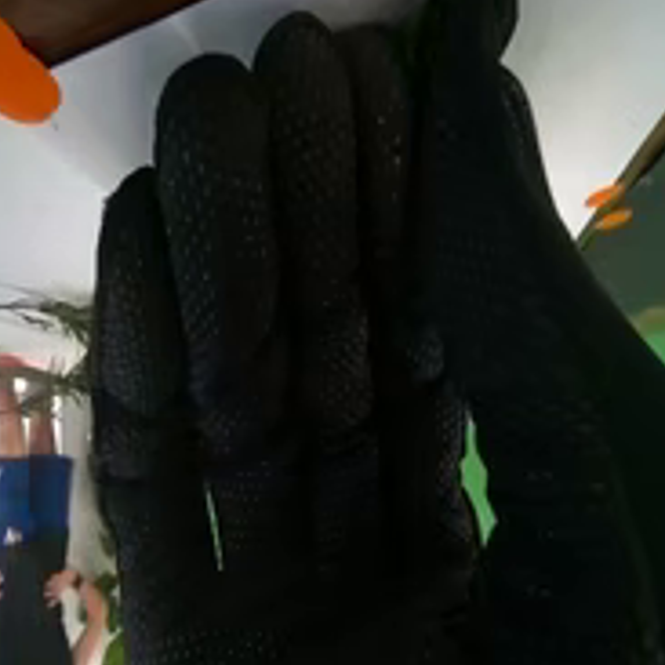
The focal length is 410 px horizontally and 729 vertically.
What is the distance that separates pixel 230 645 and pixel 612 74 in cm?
12.0

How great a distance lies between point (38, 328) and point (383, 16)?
0.180 m

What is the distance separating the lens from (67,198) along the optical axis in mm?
112

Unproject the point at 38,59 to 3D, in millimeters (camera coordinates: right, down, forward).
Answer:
(-57, -30, 78)

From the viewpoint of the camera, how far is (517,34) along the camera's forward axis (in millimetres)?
94

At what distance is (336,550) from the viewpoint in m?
0.083

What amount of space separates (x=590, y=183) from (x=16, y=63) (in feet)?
0.562

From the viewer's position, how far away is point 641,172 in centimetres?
14.9

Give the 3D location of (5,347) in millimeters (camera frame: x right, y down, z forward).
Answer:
(-163, 4, 199)

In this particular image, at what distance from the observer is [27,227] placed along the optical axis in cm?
12.0

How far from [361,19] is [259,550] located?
61 mm

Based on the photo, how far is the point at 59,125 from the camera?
9.1 centimetres

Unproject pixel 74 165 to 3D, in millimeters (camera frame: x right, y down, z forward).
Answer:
(-65, -24, 102)

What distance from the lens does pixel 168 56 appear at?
0.082 meters

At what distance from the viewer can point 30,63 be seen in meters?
0.078

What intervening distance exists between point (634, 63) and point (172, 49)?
11.3cm

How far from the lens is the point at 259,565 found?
7.8 centimetres
